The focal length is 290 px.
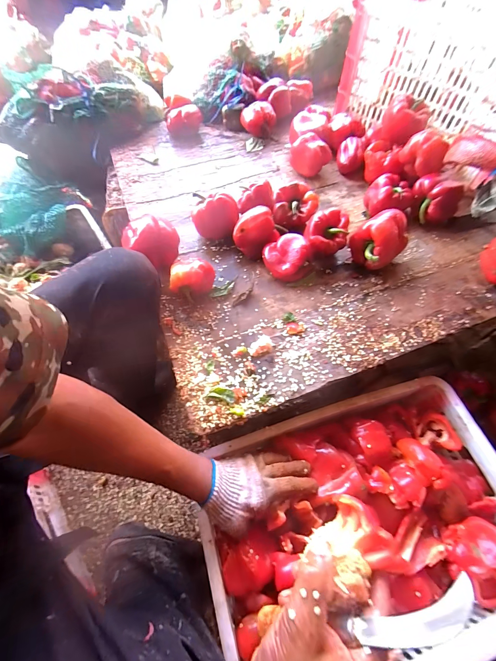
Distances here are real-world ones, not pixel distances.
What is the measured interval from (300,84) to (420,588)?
4.193ft

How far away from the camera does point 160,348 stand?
907 millimetres

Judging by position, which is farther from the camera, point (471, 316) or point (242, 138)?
point (242, 138)

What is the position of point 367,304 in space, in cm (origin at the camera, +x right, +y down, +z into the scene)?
(23.5, -5.0, 57.3)

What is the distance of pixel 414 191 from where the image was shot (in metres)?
0.676

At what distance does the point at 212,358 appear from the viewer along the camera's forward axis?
510mm

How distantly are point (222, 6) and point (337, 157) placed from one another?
0.881 meters

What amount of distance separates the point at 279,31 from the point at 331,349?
1.195 m

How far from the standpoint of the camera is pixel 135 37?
0.982 m

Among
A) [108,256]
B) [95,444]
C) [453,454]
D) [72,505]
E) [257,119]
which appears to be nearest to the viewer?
[95,444]

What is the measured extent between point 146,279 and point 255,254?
0.796 ft

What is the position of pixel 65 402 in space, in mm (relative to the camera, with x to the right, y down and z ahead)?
(-181, 71, 289)

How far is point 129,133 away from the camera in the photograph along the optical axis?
899 mm

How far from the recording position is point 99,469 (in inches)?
13.77

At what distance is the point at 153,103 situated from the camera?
3.085 feet

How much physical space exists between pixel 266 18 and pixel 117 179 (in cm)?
88.1

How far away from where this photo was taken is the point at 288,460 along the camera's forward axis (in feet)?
1.599

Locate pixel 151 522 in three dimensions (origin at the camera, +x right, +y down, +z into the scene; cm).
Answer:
(-22.6, 45.2, 68.5)

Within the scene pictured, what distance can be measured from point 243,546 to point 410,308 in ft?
1.664

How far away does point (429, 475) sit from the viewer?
48.3 cm

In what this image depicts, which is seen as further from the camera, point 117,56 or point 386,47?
point 117,56

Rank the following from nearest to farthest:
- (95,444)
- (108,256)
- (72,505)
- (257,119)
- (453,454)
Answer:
1. (95,444)
2. (108,256)
3. (453,454)
4. (72,505)
5. (257,119)

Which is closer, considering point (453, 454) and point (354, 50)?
point (453, 454)
